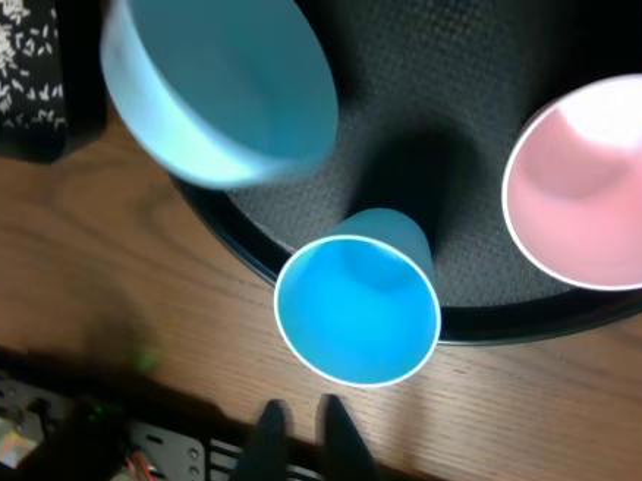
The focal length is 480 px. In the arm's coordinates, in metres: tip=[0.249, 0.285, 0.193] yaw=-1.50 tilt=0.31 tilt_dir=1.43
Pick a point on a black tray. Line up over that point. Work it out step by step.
Black tray: pixel (450, 66)
Spot straight below the gripper: (393, 242)
Gap right in the picture ≈ 0.015 m
Gap up in the picture ≈ 0.073 m
Picture right, in the arm's axes = (cos(yaw), sin(yaw)) = (cos(-1.50), sin(-1.50)) = (0.071, -0.997)
Picture up, in the arm's axes = (-sin(yaw), cos(yaw)) = (0.997, 0.071)
Move = gap right × picture right + gap up × picture up = 0.015 × (0.071, -0.997) + 0.073 × (0.997, 0.071) = (0.074, -0.010) m
Target = tip + move = (0.249, 0.285) + (0.074, -0.010) = (0.323, 0.275) m
Distance to move = √(0.074² + (-0.010)²) = 0.075 m
Lined up before moving (within 0.02 m)? 0.075 ≥ 0.02, so no
